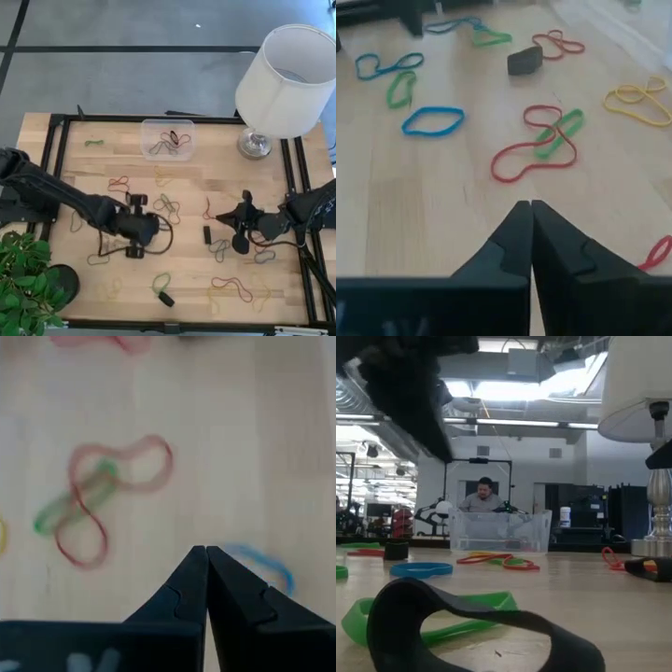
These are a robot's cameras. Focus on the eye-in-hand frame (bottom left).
Prompt: Can you measure the point at 149,389 to the point at 195,505? Measure in cm. A rough figure will do.
Response: 10cm

Prompt: Find the distance between the point at 73,543 and the camera. Measure in cm. A rough figure will do.
Response: 23cm

Prompt: What is the depth value of the point at 149,389? Measure in cm. A rough figure will do.
Response: 24cm

Prompt: Please verify whether the lens is less than 10cm from the point at 149,471.
Response: no

